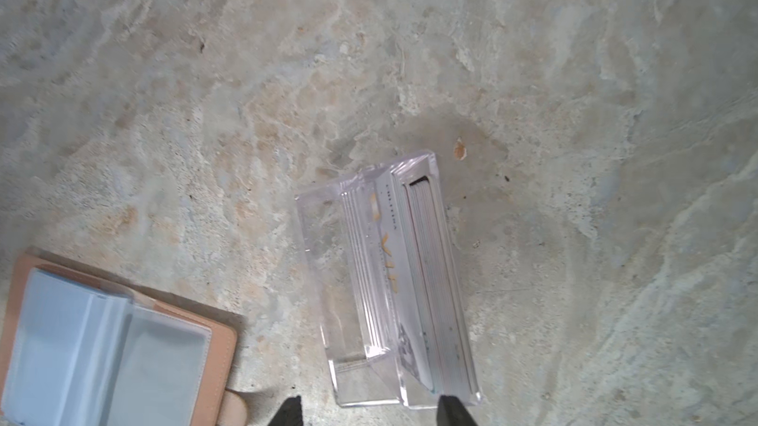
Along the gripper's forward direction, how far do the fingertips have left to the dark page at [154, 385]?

about 85mm

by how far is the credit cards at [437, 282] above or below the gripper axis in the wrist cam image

11mm up

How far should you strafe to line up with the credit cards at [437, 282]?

26mm right

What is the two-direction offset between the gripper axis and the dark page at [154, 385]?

148mm left, 96mm down

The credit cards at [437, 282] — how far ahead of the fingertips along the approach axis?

about 45mm

